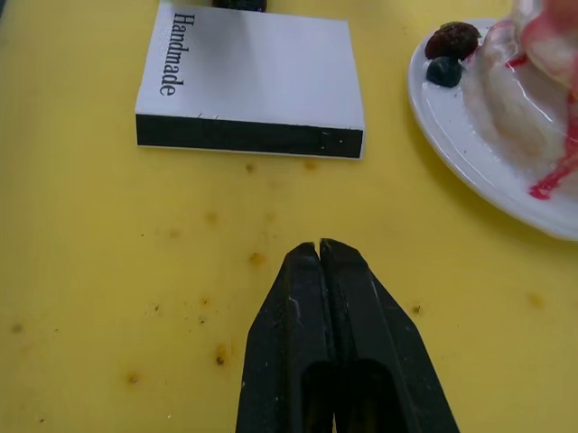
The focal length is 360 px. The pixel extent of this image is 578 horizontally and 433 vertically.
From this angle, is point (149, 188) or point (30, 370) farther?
point (149, 188)

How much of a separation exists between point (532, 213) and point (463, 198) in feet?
0.079

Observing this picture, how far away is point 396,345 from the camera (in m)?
0.062

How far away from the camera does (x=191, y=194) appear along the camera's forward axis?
4.96 inches

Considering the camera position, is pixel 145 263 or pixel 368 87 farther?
pixel 368 87

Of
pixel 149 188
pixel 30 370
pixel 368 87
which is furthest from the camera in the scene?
pixel 368 87

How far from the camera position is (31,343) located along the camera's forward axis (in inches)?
3.85

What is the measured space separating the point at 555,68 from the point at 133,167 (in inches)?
5.79

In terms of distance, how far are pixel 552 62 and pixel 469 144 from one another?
36 millimetres

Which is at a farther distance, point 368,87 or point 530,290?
point 368,87

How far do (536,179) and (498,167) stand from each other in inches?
0.52

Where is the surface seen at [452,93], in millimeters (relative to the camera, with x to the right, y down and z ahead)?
(70, -53, 150)

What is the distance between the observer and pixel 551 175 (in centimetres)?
12.7

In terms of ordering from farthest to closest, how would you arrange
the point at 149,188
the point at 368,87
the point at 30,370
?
the point at 368,87 > the point at 149,188 > the point at 30,370

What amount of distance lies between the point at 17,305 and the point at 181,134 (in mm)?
74

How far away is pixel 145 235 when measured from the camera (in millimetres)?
117

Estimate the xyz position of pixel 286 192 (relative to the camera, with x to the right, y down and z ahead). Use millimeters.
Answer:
(-1, -9, 132)

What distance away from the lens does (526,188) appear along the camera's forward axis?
0.430 ft

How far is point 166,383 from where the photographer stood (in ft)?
0.320

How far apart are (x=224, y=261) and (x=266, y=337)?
0.055m

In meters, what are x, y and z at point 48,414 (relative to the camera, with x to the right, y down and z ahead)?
(-0.062, 0.052, 0.090)

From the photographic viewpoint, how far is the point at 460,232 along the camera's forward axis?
0.134m

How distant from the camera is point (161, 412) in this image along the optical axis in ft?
0.308
